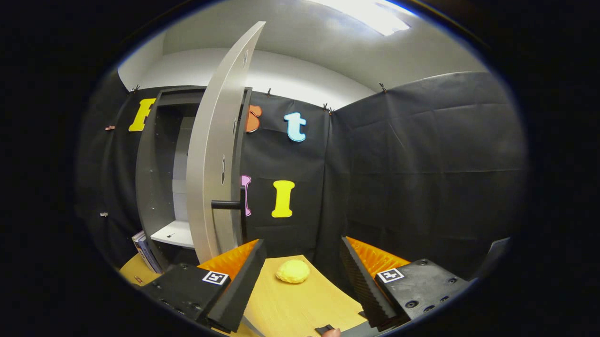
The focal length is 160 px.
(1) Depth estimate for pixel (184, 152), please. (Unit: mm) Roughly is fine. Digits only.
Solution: 584
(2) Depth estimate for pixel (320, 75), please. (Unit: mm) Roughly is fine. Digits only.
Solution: 1518
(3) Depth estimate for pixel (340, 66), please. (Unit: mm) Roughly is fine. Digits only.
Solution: 1611
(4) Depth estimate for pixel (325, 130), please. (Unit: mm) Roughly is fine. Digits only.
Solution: 1321
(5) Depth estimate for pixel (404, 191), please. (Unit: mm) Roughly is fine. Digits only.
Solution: 668
